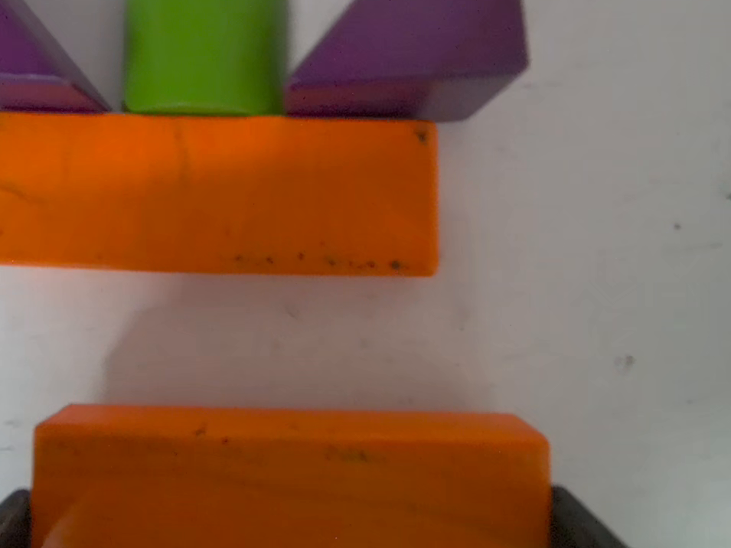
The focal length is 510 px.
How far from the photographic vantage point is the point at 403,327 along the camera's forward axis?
11.5 centimetres

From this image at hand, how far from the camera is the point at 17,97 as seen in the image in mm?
86

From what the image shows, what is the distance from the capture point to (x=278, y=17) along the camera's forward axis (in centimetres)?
10.3

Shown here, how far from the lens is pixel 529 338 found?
12.0cm

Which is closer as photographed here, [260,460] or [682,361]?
[260,460]

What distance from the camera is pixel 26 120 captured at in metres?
0.090

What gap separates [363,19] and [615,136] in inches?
2.66

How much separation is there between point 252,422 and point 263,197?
0.038 metres

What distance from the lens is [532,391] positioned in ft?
0.393

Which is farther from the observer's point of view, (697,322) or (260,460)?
(697,322)

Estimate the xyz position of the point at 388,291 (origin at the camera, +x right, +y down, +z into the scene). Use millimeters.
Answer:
(4, 3, 114)

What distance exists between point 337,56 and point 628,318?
83mm

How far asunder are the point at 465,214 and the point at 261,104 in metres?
0.050

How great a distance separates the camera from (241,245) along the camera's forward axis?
9.6 cm

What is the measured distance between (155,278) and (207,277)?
11 mm

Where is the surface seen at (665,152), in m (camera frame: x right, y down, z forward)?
(0.065, -0.026, 0.124)

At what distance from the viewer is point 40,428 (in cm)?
8.3

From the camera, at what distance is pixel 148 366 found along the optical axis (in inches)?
4.19

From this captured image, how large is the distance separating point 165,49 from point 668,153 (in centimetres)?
11.1

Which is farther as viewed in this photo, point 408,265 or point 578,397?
point 578,397

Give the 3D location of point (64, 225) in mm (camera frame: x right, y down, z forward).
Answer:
(-58, -9, 91)
